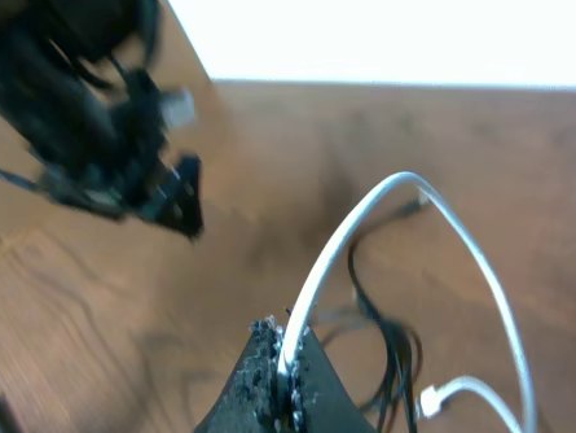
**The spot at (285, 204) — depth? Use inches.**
Maybe 24 inches.

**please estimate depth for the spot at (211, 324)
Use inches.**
I'd estimate 20 inches.

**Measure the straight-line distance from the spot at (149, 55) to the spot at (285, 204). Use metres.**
Roughly 0.34 metres in a straight line.

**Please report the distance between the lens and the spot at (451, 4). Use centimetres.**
It's roughly 57 centimetres from the lens.

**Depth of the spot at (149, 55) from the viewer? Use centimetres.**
Approximately 30 centimetres.

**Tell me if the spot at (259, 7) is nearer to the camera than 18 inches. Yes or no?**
No.

